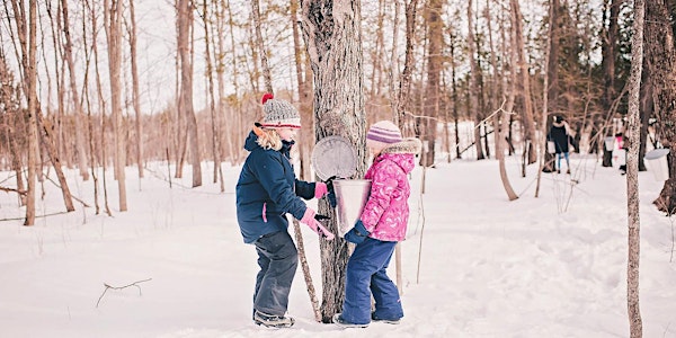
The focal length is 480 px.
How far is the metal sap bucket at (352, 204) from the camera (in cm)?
332.8
